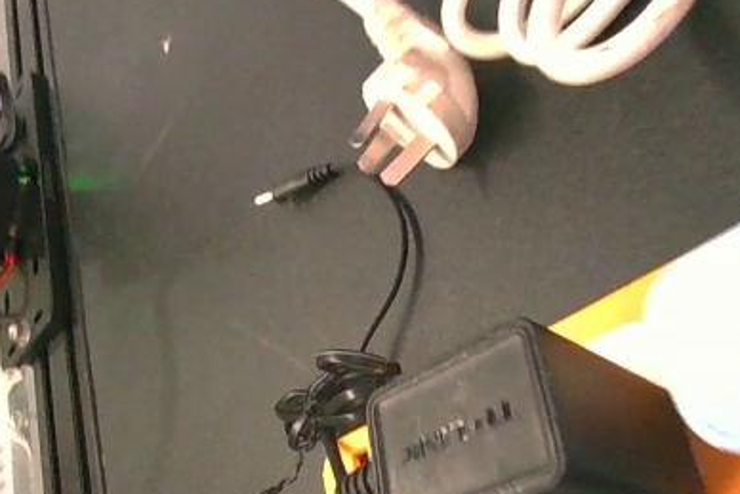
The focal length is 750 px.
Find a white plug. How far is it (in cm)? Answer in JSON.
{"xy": [420, 96], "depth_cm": 20.3}
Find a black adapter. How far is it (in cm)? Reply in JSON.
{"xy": [527, 445], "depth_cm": 10.4}
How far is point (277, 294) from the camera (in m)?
0.279
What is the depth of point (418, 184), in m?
0.237
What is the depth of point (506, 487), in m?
0.105
